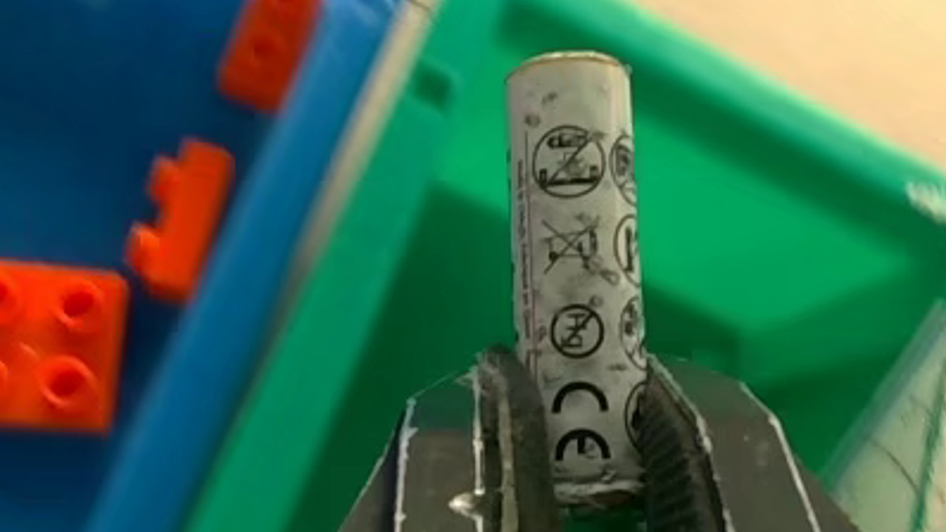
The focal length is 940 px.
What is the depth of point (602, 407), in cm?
9.6
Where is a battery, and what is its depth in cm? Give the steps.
Pixel: (574, 260)
Edges: (564, 52), (591, 505)
Apparent size = sqrt((591 - 564)^2 + (505 - 52)^2) = 454 px
True size ≈ 4.9 cm
Distance from the camera = focal length * true size / apparent size = 940 * 4.9 / 454 = 10.1 cm
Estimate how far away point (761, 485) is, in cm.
6.9
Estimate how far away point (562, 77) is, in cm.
10.3
